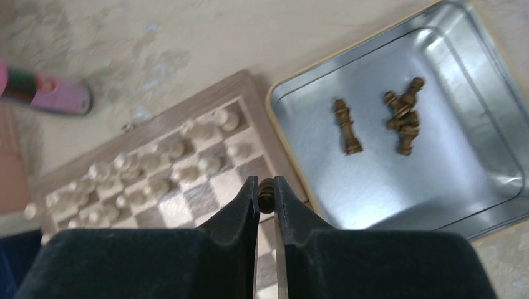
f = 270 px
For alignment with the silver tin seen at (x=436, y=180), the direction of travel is right.
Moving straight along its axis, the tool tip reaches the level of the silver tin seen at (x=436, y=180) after 5.8 centimeters.
